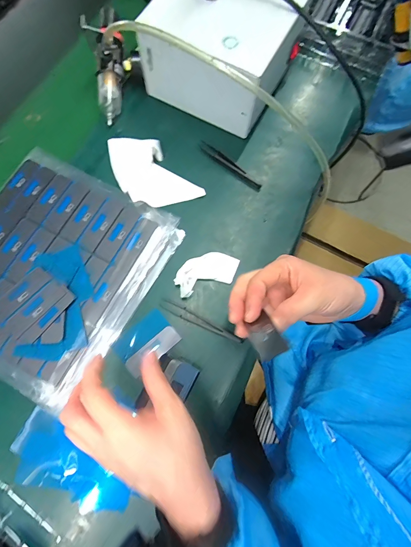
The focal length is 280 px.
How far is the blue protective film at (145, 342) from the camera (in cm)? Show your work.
Edges: (122, 362), (169, 323)
True size parallel to the image plane ~ 7.5 cm
Apparent size = sqrt((169 - 122)**2 + (362 - 323)**2) = 61 px
Distance = focal length * true size / apparent size = 280 * 7.5 / 61 = 34.4 cm
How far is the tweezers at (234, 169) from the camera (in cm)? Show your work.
Edges: (200, 143), (261, 188)
True size parallel to the image plane ~ 10.8 cm
Apparent size = sqrt((261 - 200)**2 + (188 - 143)**2) = 76 px
Distance = focal length * true size / apparent size = 280 * 10.8 / 76 = 39.8 cm
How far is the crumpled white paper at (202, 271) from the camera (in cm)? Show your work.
Edges: (174, 283), (240, 261)
True size parallel to the image plane ~ 8.9 cm
Apparent size = sqrt((240 - 174)**2 + (283 - 261)**2) = 70 px
Distance = focal length * true size / apparent size = 280 * 8.9 / 70 = 35.6 cm
